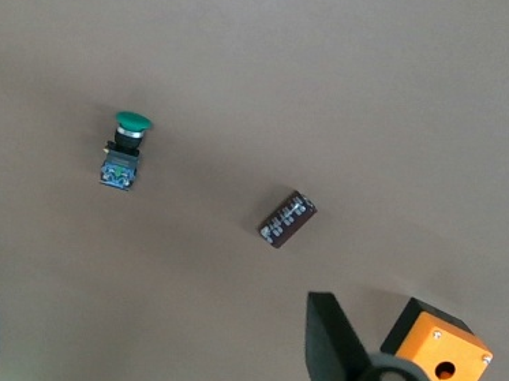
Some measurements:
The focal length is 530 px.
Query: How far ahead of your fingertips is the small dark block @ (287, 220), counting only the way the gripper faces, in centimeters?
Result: In the pointing direction, the distance still to close between the jaws and the small dark block @ (287, 220) is 39.6 centimeters.
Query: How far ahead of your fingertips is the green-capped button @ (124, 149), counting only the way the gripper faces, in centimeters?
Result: In the pointing direction, the distance still to close between the jaws and the green-capped button @ (124, 149) is 40.1 centimeters.
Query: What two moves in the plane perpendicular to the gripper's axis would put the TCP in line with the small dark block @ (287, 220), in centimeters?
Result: To line the gripper up with the small dark block @ (287, 220) in its own frame, it should move 11.7 centimeters right and 10.3 centimeters down.
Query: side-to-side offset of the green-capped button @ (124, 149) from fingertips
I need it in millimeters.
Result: The lateral offset of the green-capped button @ (124, 149) from the gripper fingertips is 57 millimeters left.
